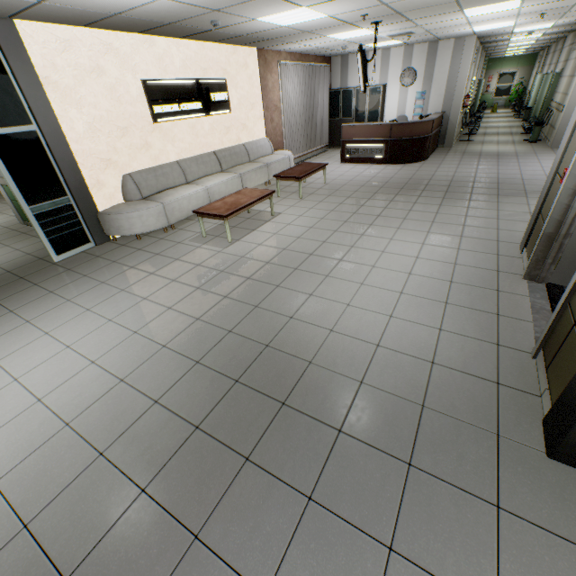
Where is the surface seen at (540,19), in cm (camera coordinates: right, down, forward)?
(661, -703, 754)

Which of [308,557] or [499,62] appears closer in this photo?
[308,557]

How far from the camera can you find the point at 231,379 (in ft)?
8.71

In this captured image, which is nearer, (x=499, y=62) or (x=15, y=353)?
(x=15, y=353)

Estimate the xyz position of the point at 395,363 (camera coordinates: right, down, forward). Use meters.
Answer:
(1.00, 0.70, 2.67)

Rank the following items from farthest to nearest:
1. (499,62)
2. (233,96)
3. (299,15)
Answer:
(499,62)
(233,96)
(299,15)

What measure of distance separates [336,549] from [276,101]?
10714 mm

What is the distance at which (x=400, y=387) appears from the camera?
2449 mm

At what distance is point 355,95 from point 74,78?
32.7 feet

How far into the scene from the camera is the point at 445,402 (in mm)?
2301

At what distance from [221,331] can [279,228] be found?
9.77 feet

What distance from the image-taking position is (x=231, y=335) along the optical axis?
124 inches

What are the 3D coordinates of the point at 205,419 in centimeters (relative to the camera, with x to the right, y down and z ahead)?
(-67, 107, 234)

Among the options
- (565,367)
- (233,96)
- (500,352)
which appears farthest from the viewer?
(233,96)

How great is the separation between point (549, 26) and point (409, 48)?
158 inches

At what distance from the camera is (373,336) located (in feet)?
9.78

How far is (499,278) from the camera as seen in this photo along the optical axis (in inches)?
144

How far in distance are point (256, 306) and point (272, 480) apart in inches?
77.3

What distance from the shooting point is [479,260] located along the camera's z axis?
4.05m

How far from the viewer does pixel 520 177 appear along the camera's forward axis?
717cm

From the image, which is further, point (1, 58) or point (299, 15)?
point (299, 15)

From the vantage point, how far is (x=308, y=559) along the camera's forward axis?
1.59m

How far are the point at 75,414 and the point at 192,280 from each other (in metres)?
2.15
